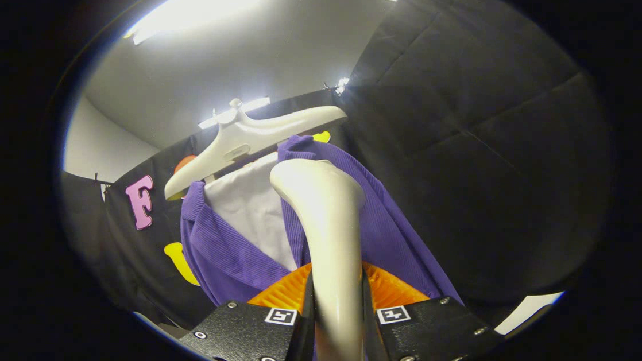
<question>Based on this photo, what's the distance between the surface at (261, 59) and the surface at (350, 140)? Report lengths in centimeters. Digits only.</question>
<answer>160.6</answer>
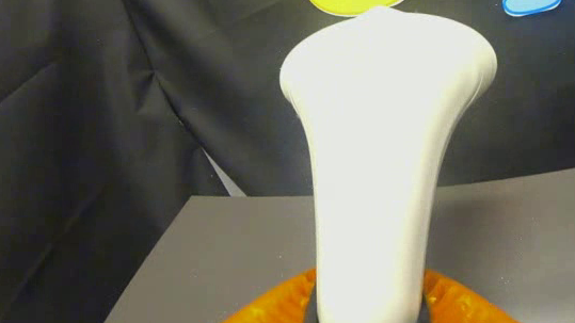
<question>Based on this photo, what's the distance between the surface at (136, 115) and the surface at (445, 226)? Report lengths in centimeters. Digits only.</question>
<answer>81.9</answer>
